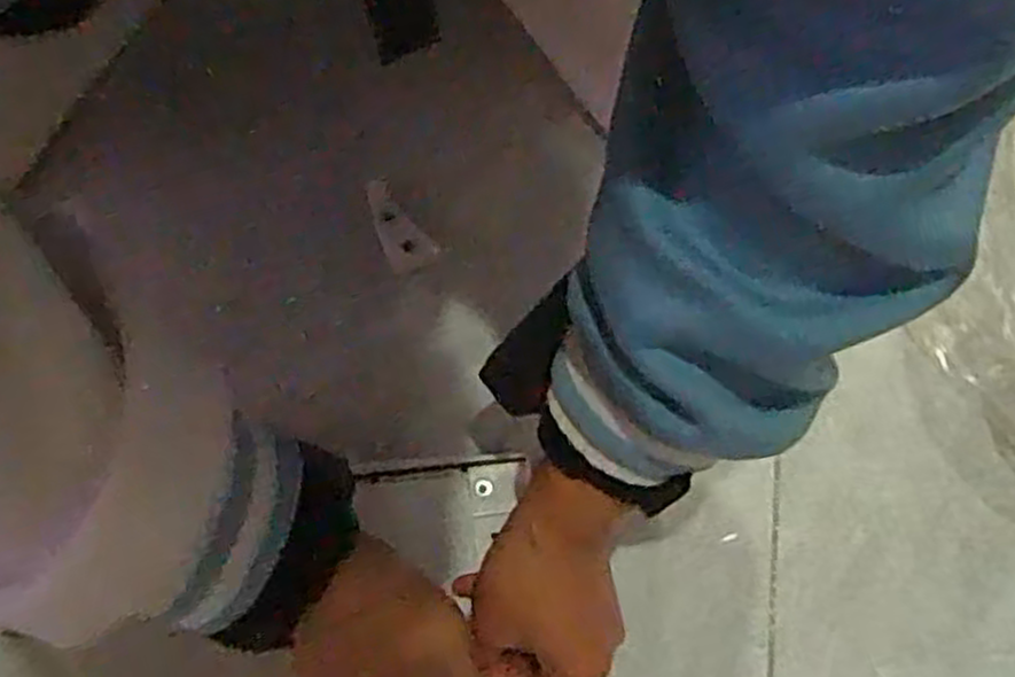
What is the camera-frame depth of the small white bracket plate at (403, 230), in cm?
52.5
